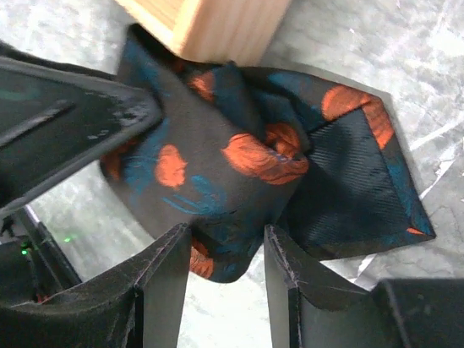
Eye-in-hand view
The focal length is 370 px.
**Question:** How far forward must the end effector still travel before its fingertips come level with the partitioned wooden tray @ (212,21)? Measure in inches. No need to be exact.
**Answer:** 2 inches

